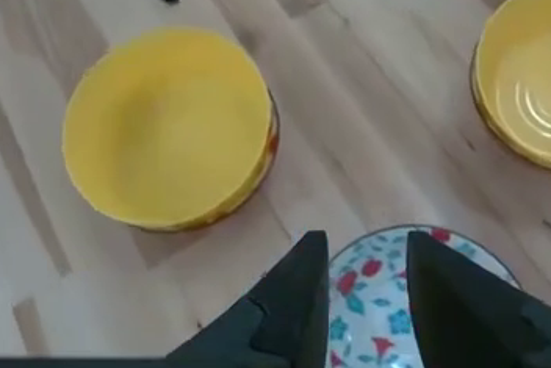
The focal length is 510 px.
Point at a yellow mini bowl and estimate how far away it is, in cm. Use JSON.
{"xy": [168, 124], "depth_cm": 32.9}
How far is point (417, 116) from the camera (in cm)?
36.0
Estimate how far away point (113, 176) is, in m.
0.305
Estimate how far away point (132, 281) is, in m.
0.328
